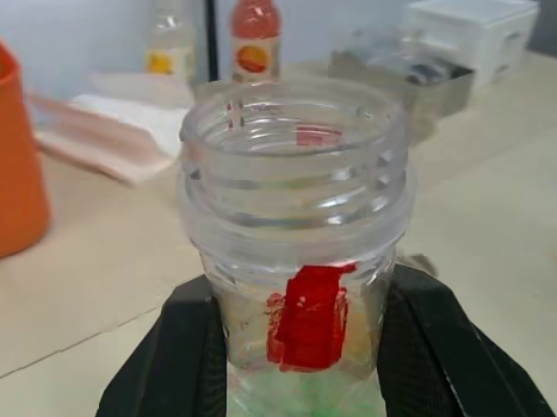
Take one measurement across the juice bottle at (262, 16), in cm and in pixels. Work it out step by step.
True size ≈ 5.4 cm
Opposite edges: (233, 16), (279, 16)
Apparent size = 279 - 233 = 46 px
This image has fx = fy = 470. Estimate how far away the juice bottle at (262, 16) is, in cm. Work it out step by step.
Depth = focal length * true size / apparent size = 470 * 5.4 / 46 = 55.2 cm
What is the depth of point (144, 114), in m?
0.540
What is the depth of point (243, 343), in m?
0.082
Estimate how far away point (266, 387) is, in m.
0.087
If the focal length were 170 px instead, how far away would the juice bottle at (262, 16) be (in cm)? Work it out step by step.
Depth = focal length * true size / apparent size = 170 * 5.4 / 46 = 20.0 cm
